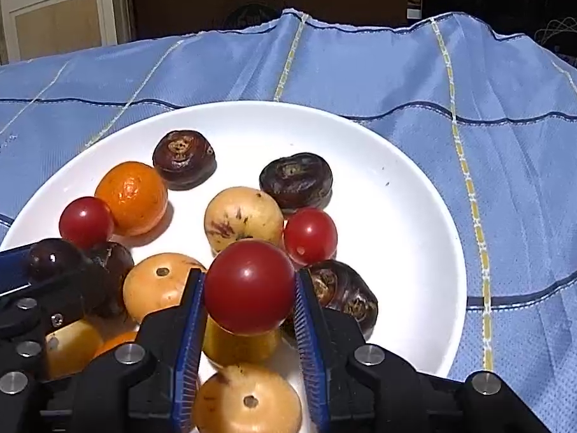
Q: Check whether the width of the red tomato at column 249, row 280 is under 0.01 metres.
[a] No
[b] Yes
A: [a] No
Q: In this picture, how far from the camera is the red tomato at column 249, row 280?
[a] 0.106 metres
[b] 1.047 metres
[c] 0.487 metres
[d] 0.227 metres
A: [a] 0.106 metres
Q: What is the depth value of the white plate?
[a] 0.130 metres
[b] 0.209 metres
[c] 0.333 metres
[d] 0.082 metres
A: [b] 0.209 metres
Q: how far the white plate at column 395, row 226 from the red tomato at column 249, row 280
[a] 0.244 metres
[b] 0.131 metres
A: [b] 0.131 metres
